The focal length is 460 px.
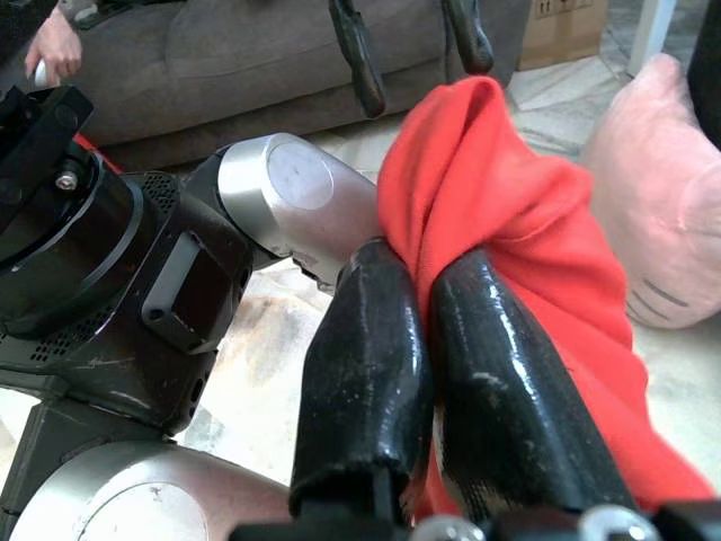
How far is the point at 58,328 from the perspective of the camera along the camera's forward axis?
0.527 ft

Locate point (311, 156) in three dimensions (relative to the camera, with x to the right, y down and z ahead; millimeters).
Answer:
(-30, -66, 275)

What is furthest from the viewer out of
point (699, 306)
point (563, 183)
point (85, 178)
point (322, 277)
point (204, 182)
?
point (699, 306)

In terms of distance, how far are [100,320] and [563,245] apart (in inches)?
5.84

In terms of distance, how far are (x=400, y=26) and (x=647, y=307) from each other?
757 mm

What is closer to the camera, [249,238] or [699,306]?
[249,238]

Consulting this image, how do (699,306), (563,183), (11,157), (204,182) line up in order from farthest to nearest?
(699,306)
(204,182)
(11,157)
(563,183)

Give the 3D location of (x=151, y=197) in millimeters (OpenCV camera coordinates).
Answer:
(-87, -28, 189)

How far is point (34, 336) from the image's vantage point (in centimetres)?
16.2

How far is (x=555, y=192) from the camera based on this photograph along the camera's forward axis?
96 millimetres

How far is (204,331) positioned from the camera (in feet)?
0.604

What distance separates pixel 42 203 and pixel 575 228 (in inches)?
6.10

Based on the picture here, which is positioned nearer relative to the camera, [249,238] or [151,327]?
[151,327]

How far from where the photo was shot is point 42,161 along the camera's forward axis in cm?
13.8

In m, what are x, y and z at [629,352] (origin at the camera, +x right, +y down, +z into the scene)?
(0.067, 0.022, 0.114)

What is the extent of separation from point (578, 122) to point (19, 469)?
1250 millimetres

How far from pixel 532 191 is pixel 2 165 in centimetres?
14.0

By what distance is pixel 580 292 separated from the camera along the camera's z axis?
0.109 metres

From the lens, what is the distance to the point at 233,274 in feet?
0.712

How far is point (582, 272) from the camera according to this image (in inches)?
4.15

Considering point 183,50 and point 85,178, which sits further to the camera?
point 183,50

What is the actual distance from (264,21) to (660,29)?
928 millimetres

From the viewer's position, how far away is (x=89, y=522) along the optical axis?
151 millimetres
